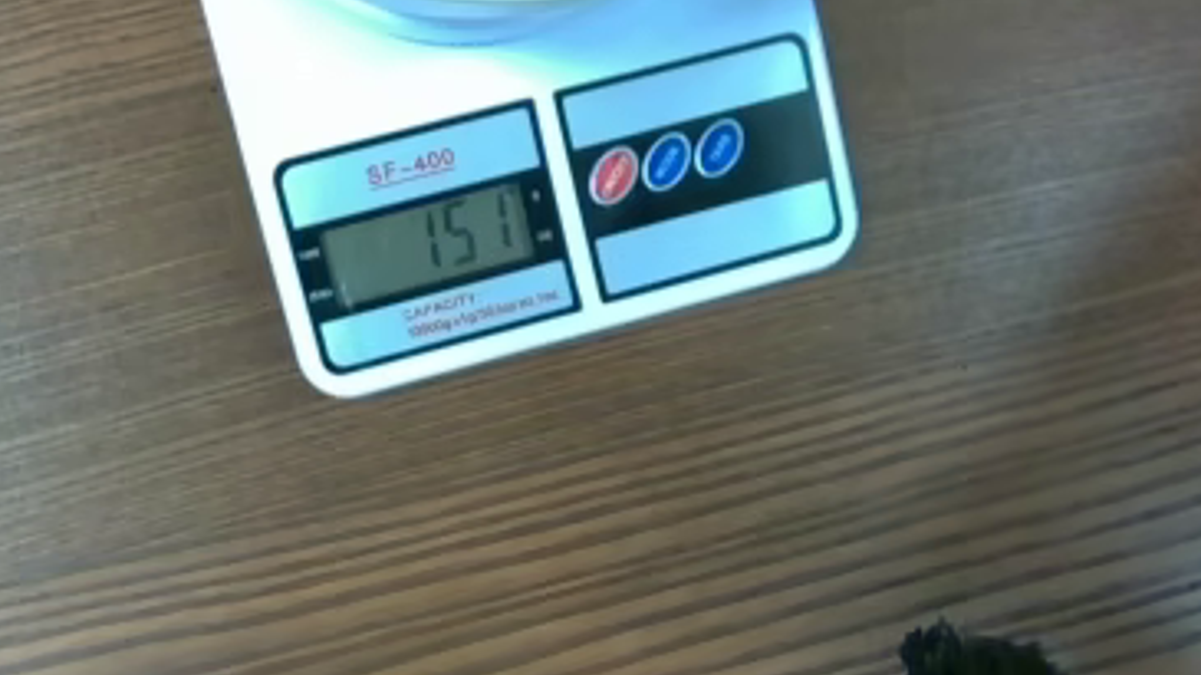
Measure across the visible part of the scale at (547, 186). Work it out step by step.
True span ≈ 15.1 cm
Edges: (243, 151), (814, 4)
Span in the image = √((814 − 243)² + (151 − 4)²) = 590 px
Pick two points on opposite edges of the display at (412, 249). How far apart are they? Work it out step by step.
True span ≈ 5.0 cm
Edges: (329, 272), (520, 220)
Span in the image = √((520 − 329)² + (272 − 220)²) = 198 px
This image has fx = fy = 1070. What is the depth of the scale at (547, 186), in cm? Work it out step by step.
Depth = focal length × true span ÷ span in the image = 1070 × 15.1 ÷ 590 = 27.4 cm
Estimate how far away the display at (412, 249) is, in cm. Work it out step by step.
Depth = focal length × true span ÷ span in the image = 1070 × 5.0 ÷ 198 = 27.0 cm
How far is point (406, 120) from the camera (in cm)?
26.7
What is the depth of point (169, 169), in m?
0.283
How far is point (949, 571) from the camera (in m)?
0.301
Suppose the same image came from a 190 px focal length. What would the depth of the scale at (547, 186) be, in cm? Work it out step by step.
Depth = focal length × true span ÷ span in the image = 190 × 15.1 ÷ 590 = 4.9 cm
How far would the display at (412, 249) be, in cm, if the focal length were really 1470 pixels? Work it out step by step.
Depth = focal length × true span ÷ span in the image = 1470 × 5.0 ÷ 198 = 37.1 cm
